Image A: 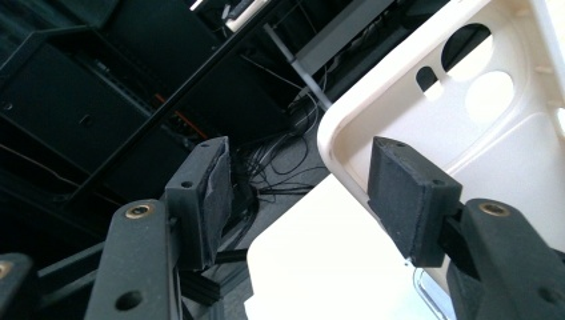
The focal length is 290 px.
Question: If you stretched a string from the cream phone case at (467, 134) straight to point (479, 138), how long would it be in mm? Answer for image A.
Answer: 6 mm

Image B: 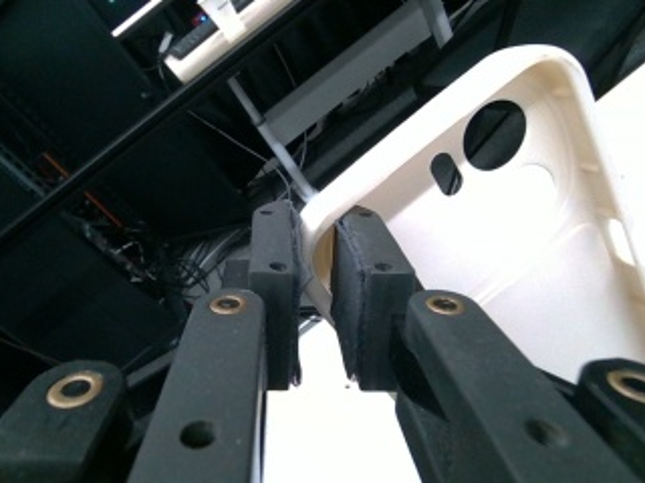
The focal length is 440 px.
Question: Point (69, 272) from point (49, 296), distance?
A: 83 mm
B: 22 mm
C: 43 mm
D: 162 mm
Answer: A

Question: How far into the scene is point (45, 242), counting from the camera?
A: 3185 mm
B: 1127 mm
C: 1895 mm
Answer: B

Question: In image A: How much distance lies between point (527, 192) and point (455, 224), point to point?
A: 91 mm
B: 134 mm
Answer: A

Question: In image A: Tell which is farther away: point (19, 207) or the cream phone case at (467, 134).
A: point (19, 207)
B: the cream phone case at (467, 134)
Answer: A

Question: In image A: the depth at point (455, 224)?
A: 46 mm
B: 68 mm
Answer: B

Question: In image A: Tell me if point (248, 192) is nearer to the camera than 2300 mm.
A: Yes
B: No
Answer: A

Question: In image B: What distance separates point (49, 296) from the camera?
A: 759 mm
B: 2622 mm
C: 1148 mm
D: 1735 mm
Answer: C

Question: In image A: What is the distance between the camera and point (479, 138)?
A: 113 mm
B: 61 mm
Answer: A

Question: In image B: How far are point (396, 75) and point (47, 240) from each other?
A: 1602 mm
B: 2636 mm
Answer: A

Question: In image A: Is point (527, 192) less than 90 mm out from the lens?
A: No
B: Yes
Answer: A

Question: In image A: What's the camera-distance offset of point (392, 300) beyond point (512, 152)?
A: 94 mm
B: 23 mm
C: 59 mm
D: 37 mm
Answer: A

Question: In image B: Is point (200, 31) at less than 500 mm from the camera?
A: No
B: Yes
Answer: A

